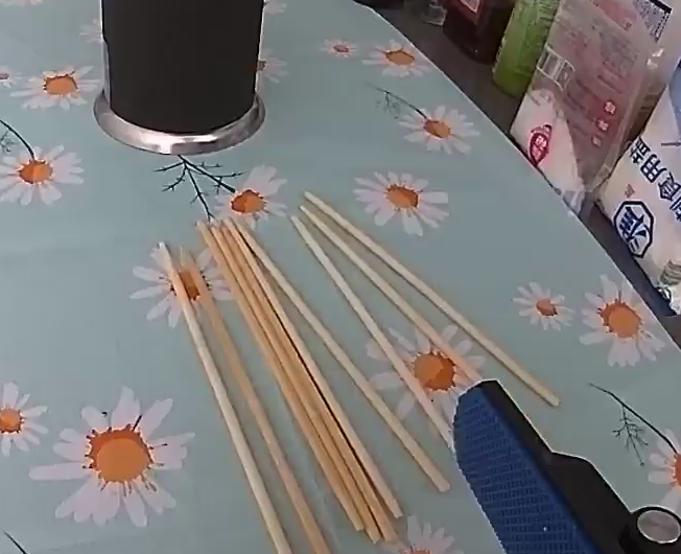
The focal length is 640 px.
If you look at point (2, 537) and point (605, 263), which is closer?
point (2, 537)

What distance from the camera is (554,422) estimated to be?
31.0 cm

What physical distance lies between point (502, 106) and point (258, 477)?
1.296 feet

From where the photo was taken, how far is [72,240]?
0.332 metres

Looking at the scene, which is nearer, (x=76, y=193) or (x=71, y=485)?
(x=71, y=485)

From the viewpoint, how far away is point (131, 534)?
231 mm

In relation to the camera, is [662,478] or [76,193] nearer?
[662,478]

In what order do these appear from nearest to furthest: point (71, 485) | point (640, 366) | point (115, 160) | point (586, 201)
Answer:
point (71, 485) → point (640, 366) → point (115, 160) → point (586, 201)

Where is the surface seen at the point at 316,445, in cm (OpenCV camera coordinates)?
(-0.8, 7.4, 27.7)

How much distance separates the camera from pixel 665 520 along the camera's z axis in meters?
0.079

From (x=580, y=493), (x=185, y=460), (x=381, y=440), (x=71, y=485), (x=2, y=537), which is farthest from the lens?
(x=381, y=440)

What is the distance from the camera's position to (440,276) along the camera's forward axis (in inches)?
14.51

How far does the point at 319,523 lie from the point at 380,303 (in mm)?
130

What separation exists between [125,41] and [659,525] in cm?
37.6

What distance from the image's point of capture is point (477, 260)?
0.384 meters

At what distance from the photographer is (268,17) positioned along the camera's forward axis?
57.5 centimetres

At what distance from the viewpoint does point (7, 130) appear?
1.278 feet

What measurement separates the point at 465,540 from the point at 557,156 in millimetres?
284

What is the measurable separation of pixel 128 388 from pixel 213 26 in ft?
0.710

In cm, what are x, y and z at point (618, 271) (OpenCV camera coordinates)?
(18.4, 0.0, 39.8)

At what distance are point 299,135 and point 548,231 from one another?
0.603 ft

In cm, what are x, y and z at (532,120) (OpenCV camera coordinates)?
(14.7, -11.2, 46.1)

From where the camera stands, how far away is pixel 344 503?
0.261 meters
